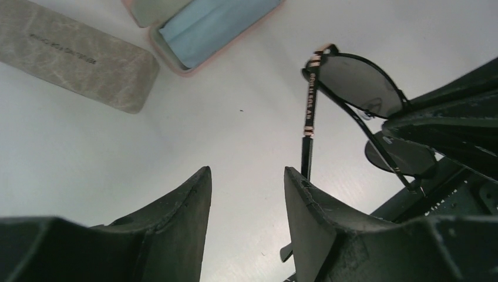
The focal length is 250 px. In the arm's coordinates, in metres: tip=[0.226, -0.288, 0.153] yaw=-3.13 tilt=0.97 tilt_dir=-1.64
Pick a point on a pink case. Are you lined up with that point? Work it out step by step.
Pink case: at (158, 51)
Where the gripper would land if lowered straight down: (235, 168)
Error right in the picture ≈ -0.087 m
Error up in the picture ≈ 0.133 m
Picture right, in the arm's axes = (cos(yaw), sin(yaw)) = (cos(-3.13), sin(-3.13)) = (-1.000, -0.012)
Picture up, in the arm's axes = (-sin(yaw), cos(yaw)) = (0.012, -1.000)
Move = error right × picture right + error up × picture up = -0.087 × (-1.000, -0.012) + 0.133 × (0.012, -1.000) = (0.089, -0.132) m
Goal = tip + move = (0.226, -0.288) + (0.089, -0.132) = (0.315, -0.420) m
Distance to move = √(0.089² + (-0.132)²) = 0.159 m
Lined up (within 0.02 m)? 0.159 ≥ 0.02, so no
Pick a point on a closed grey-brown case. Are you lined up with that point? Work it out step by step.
Closed grey-brown case: at (76, 56)
Where the gripper would land if lowered straight down: (235, 168)
Error right in the picture ≈ -0.159 m
Error up in the picture ≈ 0.113 m
Picture right, in the arm's axes = (cos(yaw), sin(yaw)) = (cos(-3.13), sin(-3.13)) = (-1.000, -0.012)
Picture up, in the arm's axes = (-sin(yaw), cos(yaw)) = (0.012, -1.000)
Move = error right × picture right + error up × picture up = -0.159 × (-1.000, -0.012) + 0.113 × (0.012, -1.000) = (0.160, -0.111) m
Goal = tip + move = (0.226, -0.288) + (0.160, -0.111) = (0.386, -0.399) m
Distance to move = √(0.160² + (-0.111)²) = 0.195 m
Lined up (within 0.02 m)? 0.195 ≥ 0.02, so no
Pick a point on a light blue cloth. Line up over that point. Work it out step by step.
Light blue cloth: at (217, 23)
Where the gripper would land if lowered straight down: (235, 168)
Error right in the picture ≈ -0.021 m
Error up in the picture ≈ 0.168 m
Picture right, in the arm's axes = (cos(yaw), sin(yaw)) = (cos(-3.13), sin(-3.13)) = (-1.000, -0.012)
Picture up, in the arm's axes = (-sin(yaw), cos(yaw)) = (0.012, -1.000)
Move = error right × picture right + error up × picture up = -0.021 × (-1.000, -0.012) + 0.168 × (0.012, -1.000) = (0.023, -0.168) m
Goal = tip + move = (0.226, -0.288) + (0.023, -0.168) = (0.249, -0.456) m
Distance to move = √(0.023² + (-0.168)²) = 0.170 m
Already lined up (within 0.02 m)? 0.170 ≥ 0.02, so no
